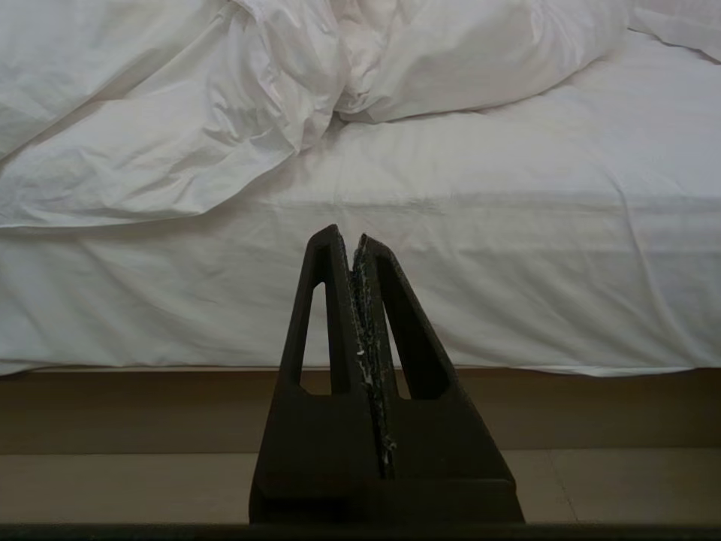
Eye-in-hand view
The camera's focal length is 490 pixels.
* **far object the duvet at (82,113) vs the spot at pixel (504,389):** spot at pixel (504,389)
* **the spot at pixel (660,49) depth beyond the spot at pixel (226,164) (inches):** 17.8
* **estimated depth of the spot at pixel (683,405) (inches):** 32.5
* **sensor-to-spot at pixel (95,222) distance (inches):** 18.1
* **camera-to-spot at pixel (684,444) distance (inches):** 35.0
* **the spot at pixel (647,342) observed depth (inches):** 23.5
